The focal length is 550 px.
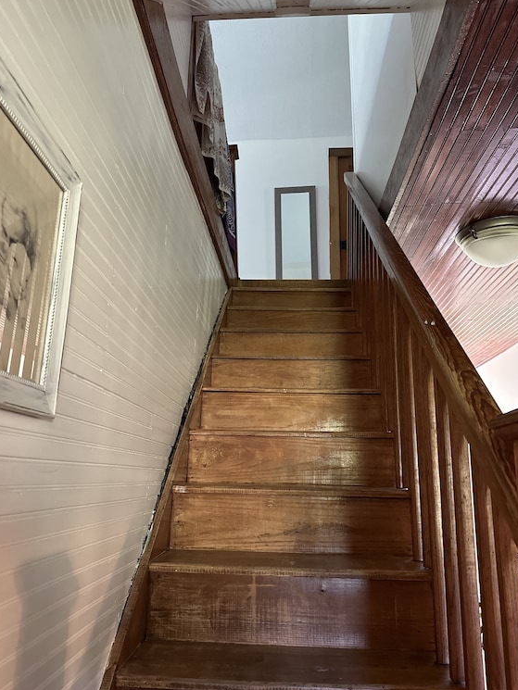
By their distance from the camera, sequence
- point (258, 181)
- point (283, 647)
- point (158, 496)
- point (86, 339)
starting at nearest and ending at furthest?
point (86, 339) → point (283, 647) → point (158, 496) → point (258, 181)

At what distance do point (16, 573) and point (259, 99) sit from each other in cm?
493

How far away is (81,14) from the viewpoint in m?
1.00

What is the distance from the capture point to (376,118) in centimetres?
281

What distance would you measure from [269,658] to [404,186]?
1.80m

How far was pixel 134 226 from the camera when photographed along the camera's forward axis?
53.2 inches

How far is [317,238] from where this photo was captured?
5.23m

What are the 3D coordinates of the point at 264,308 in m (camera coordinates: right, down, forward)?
(0.03, -0.19, 2.98)

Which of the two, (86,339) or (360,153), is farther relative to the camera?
(360,153)

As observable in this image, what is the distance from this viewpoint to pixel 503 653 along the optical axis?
963 millimetres

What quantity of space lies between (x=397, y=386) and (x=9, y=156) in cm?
147

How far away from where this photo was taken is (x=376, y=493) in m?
1.73

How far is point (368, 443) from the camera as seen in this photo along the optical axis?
6.42ft

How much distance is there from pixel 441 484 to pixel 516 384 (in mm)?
3840

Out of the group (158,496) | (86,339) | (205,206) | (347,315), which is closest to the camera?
(86,339)

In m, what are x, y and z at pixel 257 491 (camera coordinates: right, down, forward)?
(-0.01, 0.46, 1.74)

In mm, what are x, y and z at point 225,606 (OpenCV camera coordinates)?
(-88, 690, 1465)

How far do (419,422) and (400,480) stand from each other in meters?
0.34

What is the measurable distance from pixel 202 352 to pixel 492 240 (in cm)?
146

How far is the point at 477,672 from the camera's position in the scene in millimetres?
1119

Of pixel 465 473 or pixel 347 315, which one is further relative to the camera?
pixel 347 315

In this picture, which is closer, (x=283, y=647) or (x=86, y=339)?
(x=86, y=339)

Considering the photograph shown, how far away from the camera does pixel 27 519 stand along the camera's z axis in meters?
0.83
